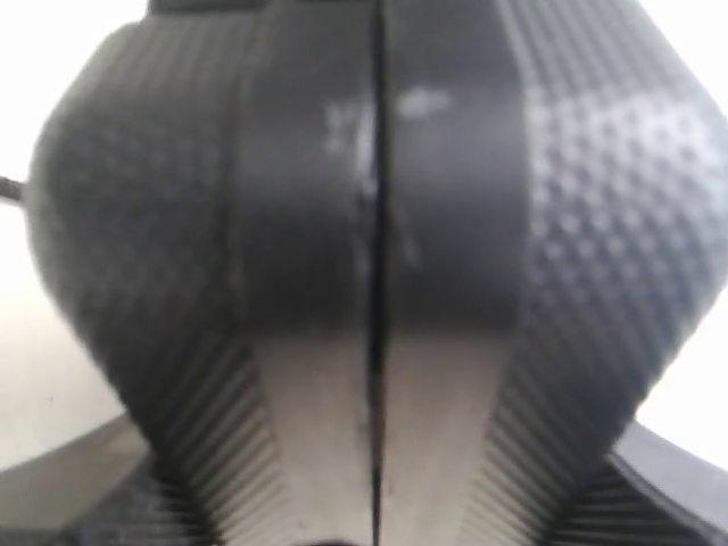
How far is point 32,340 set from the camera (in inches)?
7.37

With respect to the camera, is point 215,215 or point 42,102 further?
point 42,102

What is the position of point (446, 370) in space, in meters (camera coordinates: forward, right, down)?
(0.050, 0.008, 0.011)

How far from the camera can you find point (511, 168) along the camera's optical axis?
1.74 inches

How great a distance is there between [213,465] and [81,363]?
0.16 m

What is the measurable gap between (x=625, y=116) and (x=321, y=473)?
0.05m

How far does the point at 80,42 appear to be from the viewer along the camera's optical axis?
27.3cm

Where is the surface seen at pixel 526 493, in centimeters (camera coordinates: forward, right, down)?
(6.2, 1.8, 2.7)

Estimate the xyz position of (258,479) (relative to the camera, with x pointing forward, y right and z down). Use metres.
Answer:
(0.063, -0.012, 0.025)

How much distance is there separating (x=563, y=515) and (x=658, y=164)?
0.04 m

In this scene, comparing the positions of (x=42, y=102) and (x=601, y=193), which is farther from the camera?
(x=42, y=102)

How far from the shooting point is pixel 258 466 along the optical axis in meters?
0.06

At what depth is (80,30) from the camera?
0.28m

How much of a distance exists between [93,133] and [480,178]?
0.03 metres

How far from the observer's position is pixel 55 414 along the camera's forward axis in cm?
18.3

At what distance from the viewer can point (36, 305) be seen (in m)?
0.19

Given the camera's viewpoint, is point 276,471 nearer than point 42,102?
Yes

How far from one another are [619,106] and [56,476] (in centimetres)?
6.6

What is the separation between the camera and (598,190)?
0.146 feet

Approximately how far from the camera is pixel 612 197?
4.4 cm

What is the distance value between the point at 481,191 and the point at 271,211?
0.66 inches
